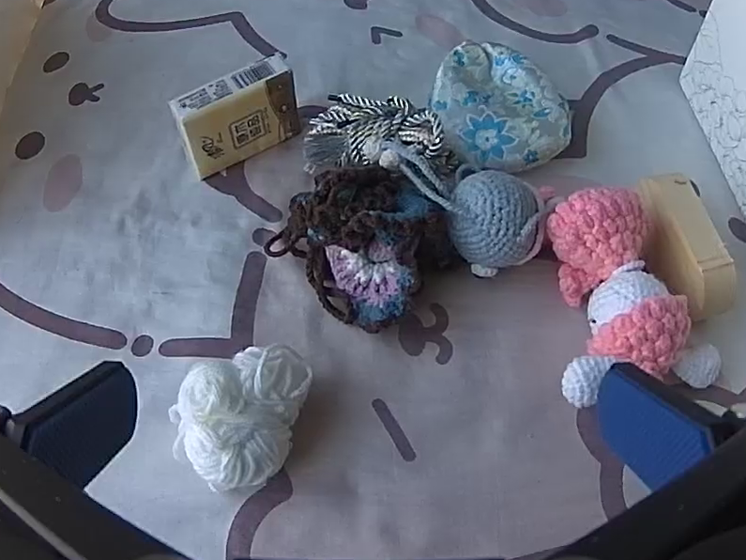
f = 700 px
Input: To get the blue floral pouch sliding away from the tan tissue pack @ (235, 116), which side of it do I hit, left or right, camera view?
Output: left
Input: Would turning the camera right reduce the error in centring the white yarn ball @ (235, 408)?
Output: no
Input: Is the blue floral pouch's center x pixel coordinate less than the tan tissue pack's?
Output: no
